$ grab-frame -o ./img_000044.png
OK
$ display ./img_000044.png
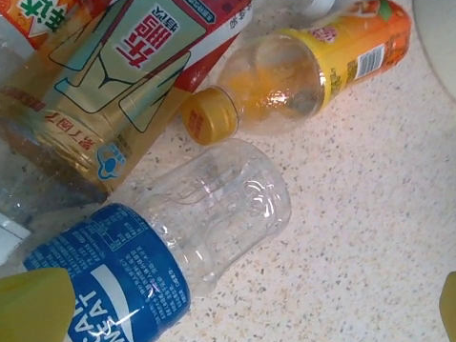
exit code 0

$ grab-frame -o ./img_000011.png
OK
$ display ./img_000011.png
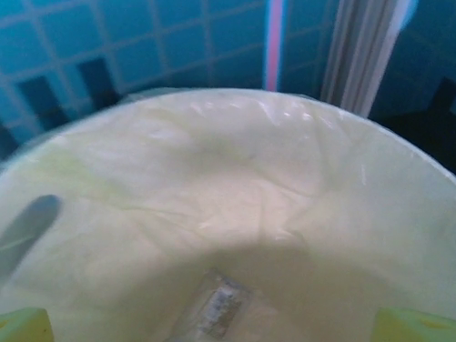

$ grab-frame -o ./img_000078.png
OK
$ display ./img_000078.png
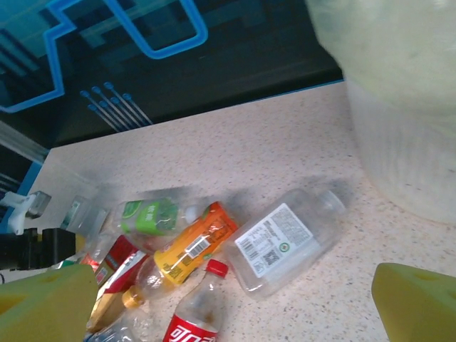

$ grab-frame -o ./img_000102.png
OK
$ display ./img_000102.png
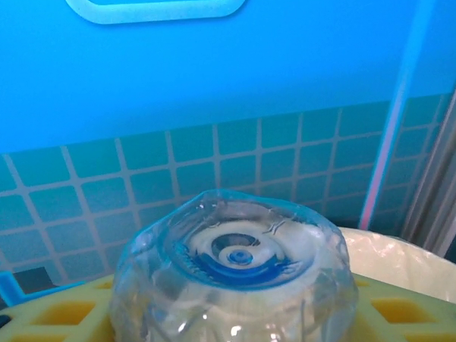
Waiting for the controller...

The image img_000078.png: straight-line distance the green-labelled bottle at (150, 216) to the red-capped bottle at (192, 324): 18 centimeters
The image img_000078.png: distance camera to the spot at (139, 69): 55 centimeters
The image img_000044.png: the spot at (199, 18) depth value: 18 centimeters
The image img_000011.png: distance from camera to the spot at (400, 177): 19 centimeters
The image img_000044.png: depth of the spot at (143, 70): 16 centimeters
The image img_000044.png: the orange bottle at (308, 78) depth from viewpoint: 22 centimeters
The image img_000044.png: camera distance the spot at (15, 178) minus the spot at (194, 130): -6 centimeters
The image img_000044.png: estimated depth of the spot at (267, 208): 19 centimeters
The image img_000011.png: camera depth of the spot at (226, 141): 25 centimeters
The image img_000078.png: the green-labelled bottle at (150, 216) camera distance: 45 centimeters
